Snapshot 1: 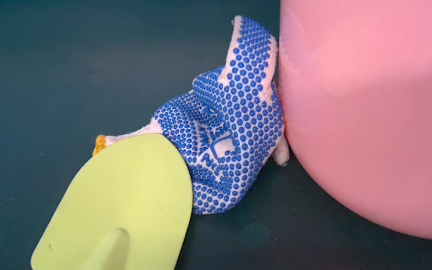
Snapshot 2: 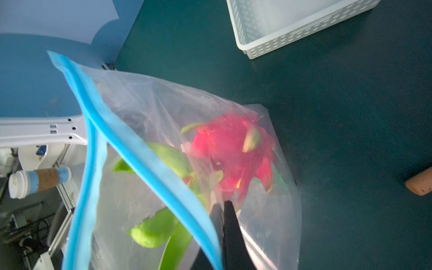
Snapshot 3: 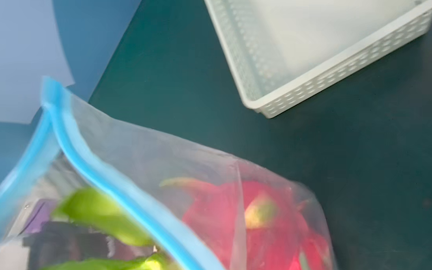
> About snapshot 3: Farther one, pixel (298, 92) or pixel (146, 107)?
pixel (146, 107)
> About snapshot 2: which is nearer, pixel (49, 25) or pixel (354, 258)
pixel (354, 258)
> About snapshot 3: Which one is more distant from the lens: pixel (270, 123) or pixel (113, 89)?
pixel (113, 89)
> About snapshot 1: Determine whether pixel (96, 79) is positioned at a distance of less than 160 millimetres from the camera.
nope
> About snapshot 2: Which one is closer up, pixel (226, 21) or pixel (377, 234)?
pixel (377, 234)
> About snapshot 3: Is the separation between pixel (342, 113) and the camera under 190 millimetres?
nope
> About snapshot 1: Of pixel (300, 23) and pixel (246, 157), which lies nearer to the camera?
pixel (300, 23)
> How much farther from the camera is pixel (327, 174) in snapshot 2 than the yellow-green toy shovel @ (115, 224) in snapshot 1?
127 millimetres
